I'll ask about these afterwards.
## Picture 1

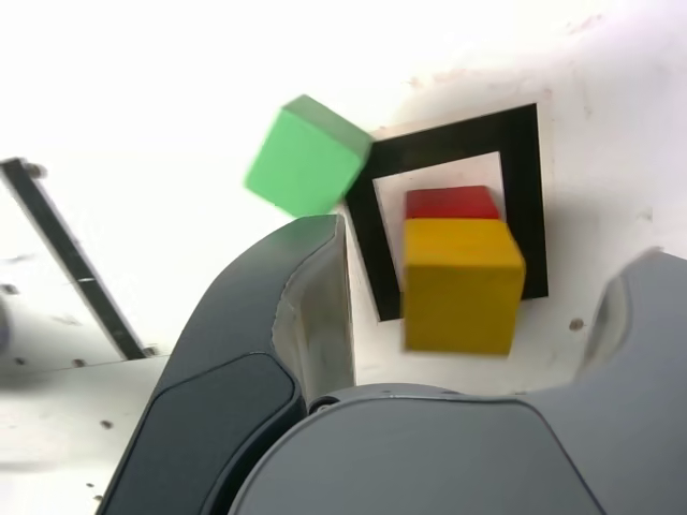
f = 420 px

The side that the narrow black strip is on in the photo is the left.
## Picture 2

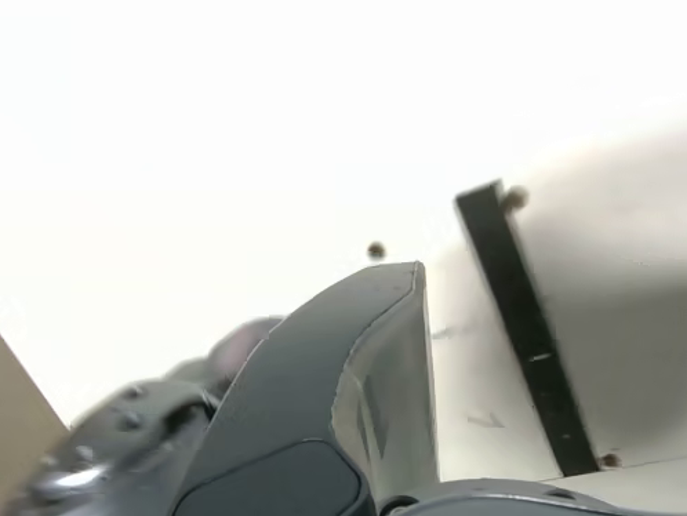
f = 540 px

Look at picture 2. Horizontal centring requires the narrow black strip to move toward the left.
